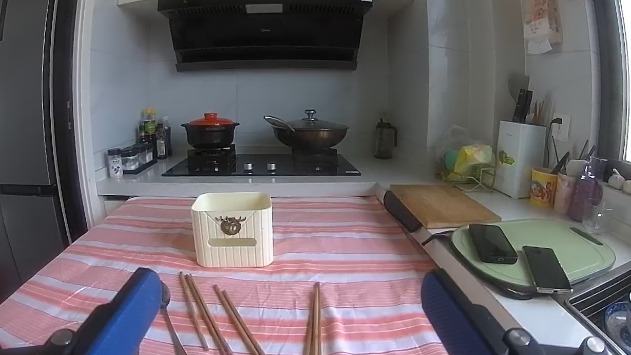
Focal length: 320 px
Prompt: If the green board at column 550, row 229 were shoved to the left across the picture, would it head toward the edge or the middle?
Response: The middle

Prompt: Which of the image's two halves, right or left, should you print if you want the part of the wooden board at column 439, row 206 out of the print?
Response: Left

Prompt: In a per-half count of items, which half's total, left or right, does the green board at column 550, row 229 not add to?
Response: Left

